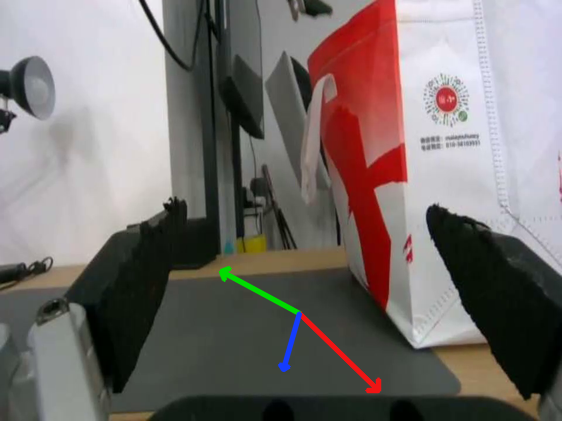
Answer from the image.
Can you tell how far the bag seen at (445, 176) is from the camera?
28.1 cm
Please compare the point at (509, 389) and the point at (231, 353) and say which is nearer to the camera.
the point at (509, 389)
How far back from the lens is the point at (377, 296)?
32.7 cm
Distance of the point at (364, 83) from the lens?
32.2 cm
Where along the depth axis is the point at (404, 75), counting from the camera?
29.6 cm
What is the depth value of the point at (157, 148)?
88.3 cm
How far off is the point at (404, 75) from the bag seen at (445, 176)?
8.9 cm
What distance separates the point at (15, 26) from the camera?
89.6 cm
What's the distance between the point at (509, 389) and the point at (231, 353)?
25.5 cm
